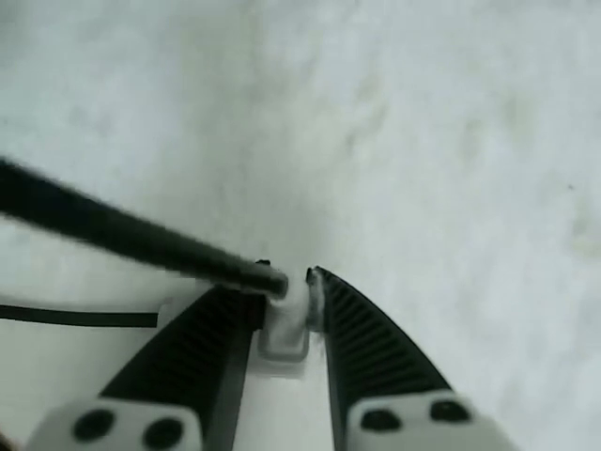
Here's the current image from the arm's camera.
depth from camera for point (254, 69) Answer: Roughly 0.147 metres from the viewpoint.
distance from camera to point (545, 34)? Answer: Around 0.137 metres.
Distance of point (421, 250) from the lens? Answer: 0.135 metres or so.
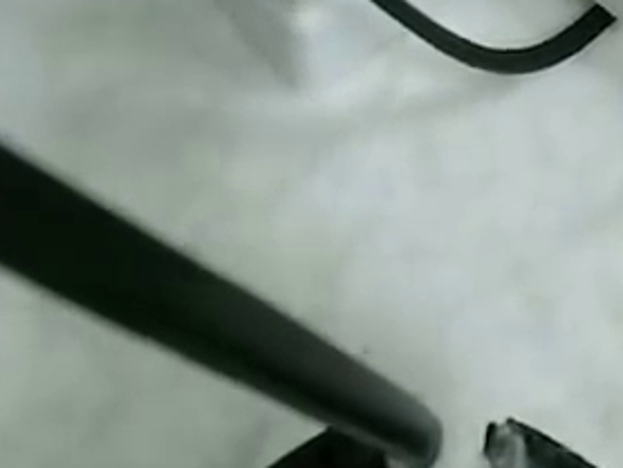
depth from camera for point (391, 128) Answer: Roughly 0.202 metres from the viewpoint.
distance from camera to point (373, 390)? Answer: Around 0.090 metres.
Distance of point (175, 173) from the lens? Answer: 0.199 metres or so.
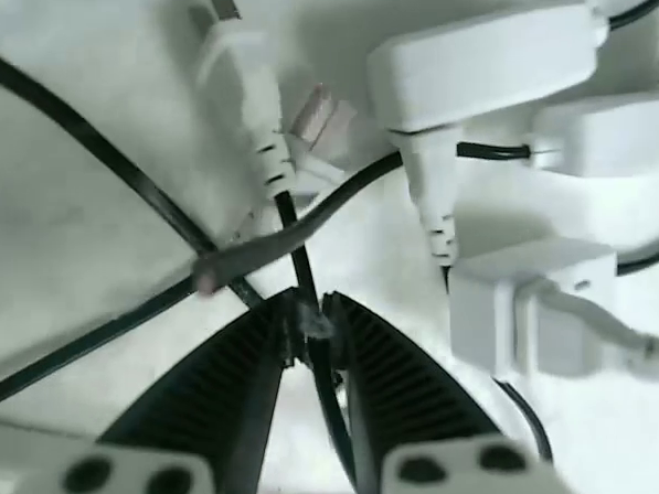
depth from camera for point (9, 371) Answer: Roughly 0.149 metres from the viewpoint.
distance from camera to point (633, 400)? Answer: Around 0.178 metres.
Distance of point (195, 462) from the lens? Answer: 0.076 metres or so.
